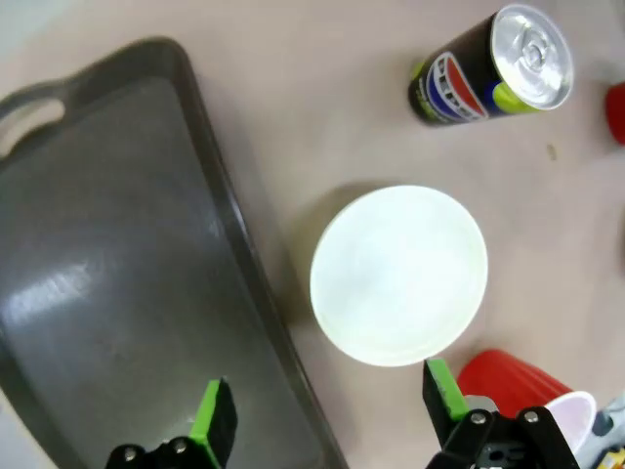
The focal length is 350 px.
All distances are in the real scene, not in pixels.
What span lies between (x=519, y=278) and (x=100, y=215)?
33.4 centimetres

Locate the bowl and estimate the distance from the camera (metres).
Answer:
[399, 275], 0.218 metres

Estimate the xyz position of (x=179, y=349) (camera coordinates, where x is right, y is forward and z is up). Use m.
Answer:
(-0.100, 0.245, -0.082)

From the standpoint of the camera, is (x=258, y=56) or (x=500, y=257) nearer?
(x=258, y=56)

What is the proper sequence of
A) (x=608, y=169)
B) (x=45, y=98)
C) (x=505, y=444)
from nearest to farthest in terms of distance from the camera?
(x=505, y=444)
(x=45, y=98)
(x=608, y=169)

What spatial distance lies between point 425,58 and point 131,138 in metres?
0.21

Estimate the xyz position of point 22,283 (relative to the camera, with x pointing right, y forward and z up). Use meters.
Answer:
(-0.241, 0.223, -0.037)

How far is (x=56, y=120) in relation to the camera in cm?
20.3

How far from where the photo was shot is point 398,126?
233 mm

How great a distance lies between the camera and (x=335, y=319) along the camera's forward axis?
20.6 centimetres

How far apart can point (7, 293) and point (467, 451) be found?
0.34m

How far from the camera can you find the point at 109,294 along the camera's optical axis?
0.762 ft

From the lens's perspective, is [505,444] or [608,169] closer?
[505,444]

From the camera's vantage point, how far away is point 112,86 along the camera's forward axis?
0.653ft

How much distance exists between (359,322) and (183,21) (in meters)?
0.24

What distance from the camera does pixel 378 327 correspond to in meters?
0.22

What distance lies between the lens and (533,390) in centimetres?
19.9

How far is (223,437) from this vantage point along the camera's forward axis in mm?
117
